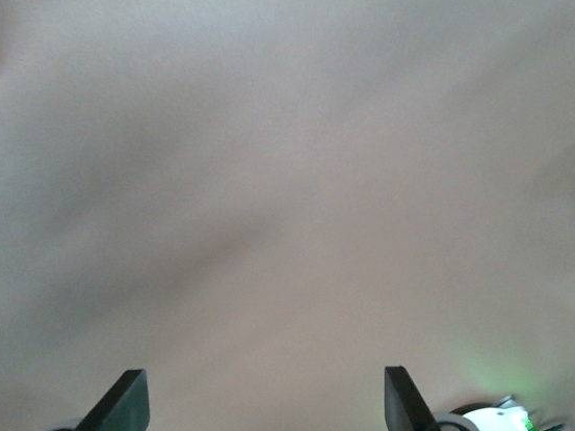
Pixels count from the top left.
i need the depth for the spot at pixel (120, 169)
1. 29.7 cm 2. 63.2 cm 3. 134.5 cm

1

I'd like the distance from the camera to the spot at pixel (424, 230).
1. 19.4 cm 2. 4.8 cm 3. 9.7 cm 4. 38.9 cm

4

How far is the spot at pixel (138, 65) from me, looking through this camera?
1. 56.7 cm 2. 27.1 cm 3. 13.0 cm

2

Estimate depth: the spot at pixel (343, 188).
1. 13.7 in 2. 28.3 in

1

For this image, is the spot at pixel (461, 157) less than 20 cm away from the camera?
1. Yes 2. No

2

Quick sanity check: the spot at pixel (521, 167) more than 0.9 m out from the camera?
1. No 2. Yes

1

